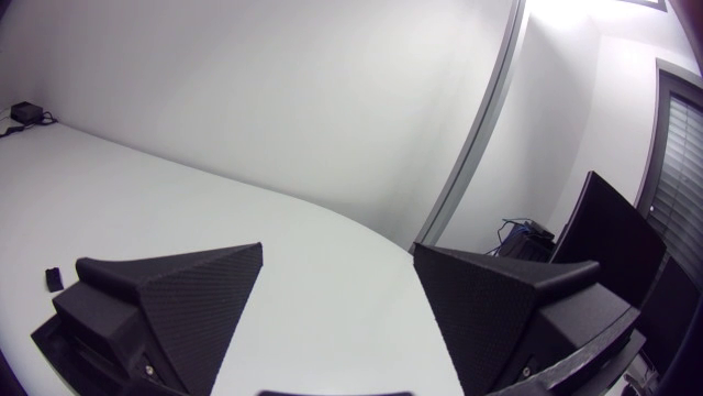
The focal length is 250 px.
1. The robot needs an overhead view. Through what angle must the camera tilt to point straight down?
71°
